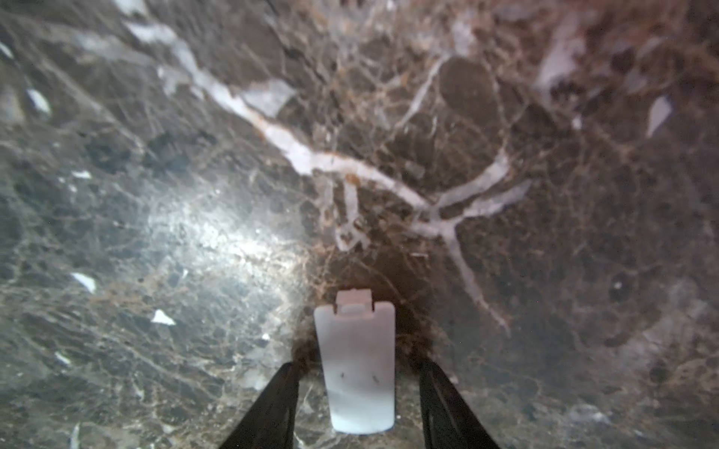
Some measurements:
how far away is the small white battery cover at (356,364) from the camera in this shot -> 9 centimeters.
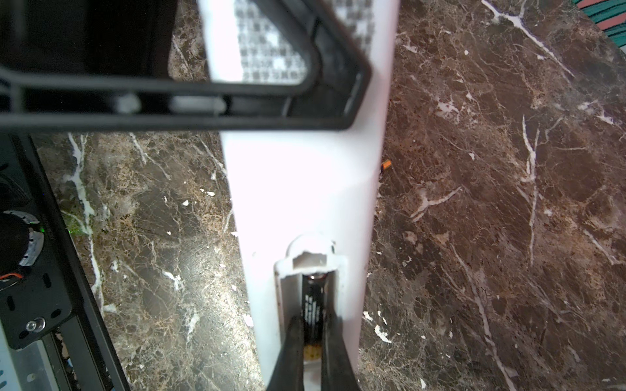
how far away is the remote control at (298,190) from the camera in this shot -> 6 centimeters.
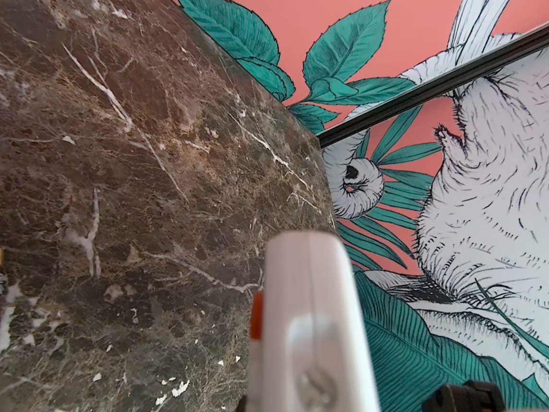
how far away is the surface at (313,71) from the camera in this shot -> 72 centimeters.
